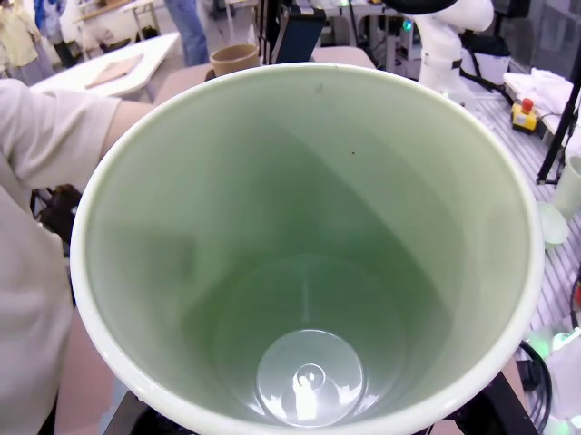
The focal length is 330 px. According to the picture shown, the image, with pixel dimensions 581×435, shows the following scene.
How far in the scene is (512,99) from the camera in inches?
36.29

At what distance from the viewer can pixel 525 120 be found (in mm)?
808

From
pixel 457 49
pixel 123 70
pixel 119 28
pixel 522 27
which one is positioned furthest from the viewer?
pixel 119 28

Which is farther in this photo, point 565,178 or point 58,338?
point 565,178

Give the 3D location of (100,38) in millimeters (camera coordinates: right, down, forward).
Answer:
(-2752, -2783, 3430)

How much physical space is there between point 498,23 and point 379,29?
120.0cm

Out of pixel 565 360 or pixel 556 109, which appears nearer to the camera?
pixel 565 360

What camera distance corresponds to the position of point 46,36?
9.420 ft

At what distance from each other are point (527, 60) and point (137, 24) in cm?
488.6

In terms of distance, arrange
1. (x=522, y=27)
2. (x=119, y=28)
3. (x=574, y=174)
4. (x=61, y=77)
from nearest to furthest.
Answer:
(x=574, y=174), (x=61, y=77), (x=522, y=27), (x=119, y=28)

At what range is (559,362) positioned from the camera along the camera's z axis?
401 mm

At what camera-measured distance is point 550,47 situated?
7.958 feet

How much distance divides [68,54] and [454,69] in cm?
506.6

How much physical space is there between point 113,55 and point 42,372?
1.470 m

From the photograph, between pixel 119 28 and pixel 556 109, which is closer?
pixel 556 109

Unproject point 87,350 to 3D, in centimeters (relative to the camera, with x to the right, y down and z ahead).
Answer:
(-28.5, 15.6, 36.7)

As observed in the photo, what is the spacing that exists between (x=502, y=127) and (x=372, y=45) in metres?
1.951

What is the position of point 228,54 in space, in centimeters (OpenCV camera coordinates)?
(-12.4, -33.1, 52.7)

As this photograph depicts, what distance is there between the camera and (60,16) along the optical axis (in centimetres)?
275.3

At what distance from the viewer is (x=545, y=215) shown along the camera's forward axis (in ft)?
1.919

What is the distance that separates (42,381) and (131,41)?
479.8 cm

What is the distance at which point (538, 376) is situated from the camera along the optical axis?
385 millimetres

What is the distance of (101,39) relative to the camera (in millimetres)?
3445
